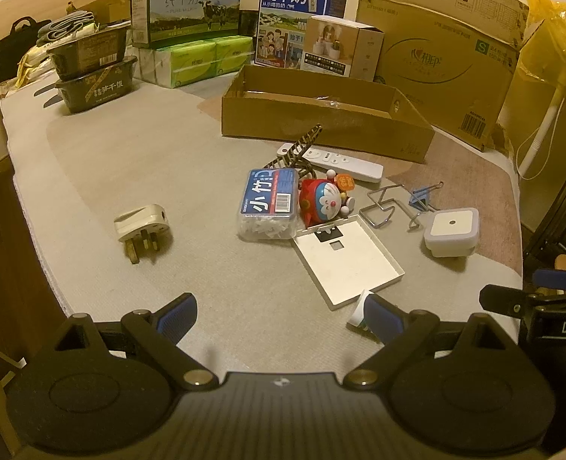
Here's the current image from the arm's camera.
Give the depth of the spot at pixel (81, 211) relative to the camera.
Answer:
That's 10.7 inches.
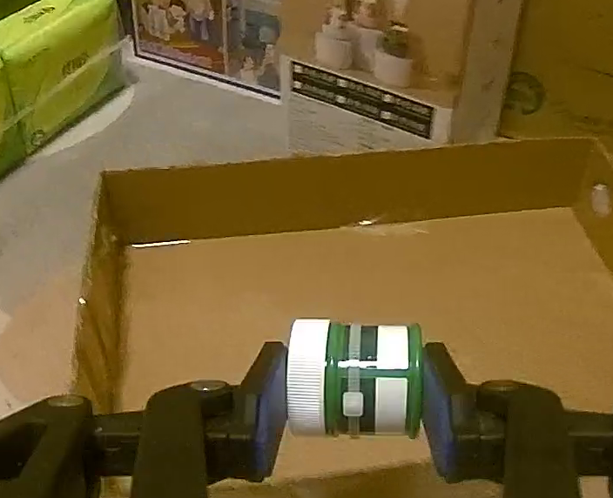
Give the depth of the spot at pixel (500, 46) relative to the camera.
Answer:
That's 16.8 inches.
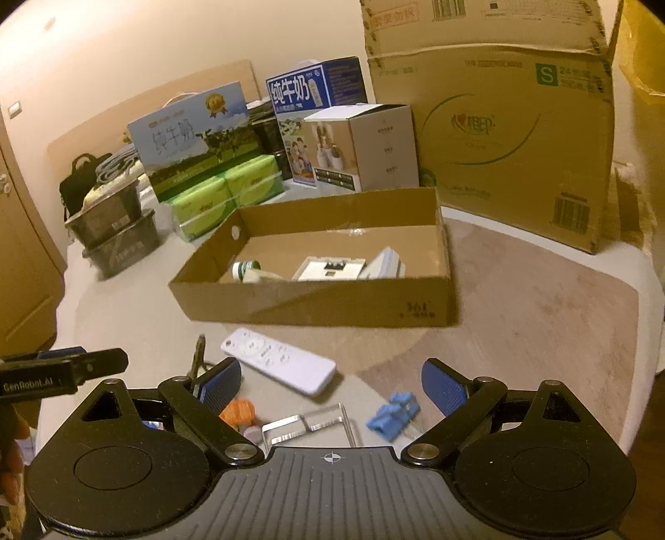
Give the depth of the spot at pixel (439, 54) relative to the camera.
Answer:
That's 13.2 inches.
